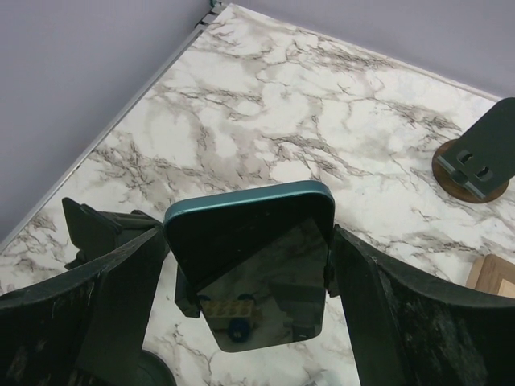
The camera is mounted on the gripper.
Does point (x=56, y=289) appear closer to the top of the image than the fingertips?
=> No
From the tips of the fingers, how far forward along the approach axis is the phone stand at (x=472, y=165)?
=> 17.5 centimetres
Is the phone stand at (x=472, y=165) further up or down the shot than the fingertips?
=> Up
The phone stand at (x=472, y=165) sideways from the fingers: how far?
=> Right by 25.3 centimetres
